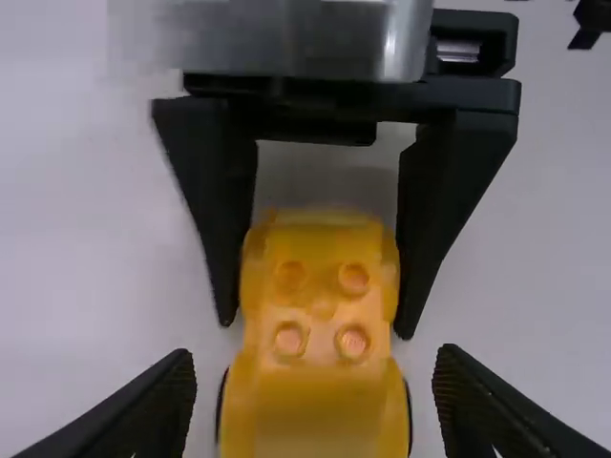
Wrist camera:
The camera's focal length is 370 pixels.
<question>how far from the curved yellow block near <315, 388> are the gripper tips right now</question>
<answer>0.6 cm</answer>
